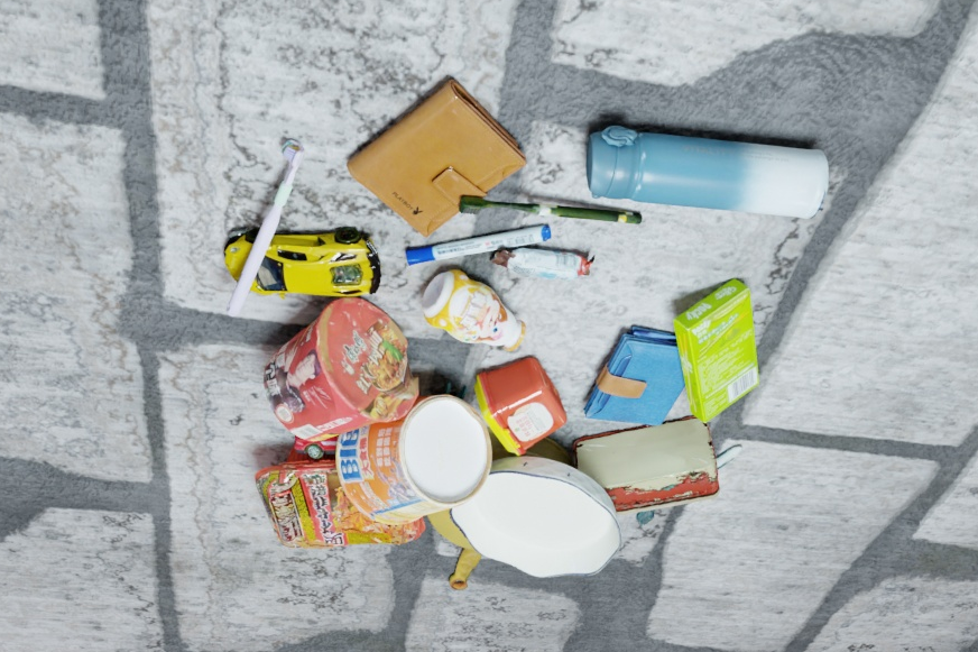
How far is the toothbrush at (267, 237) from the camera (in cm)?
96.3
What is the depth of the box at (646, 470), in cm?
124.2
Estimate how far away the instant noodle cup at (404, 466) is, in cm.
113.2
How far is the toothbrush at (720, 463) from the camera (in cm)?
134.2
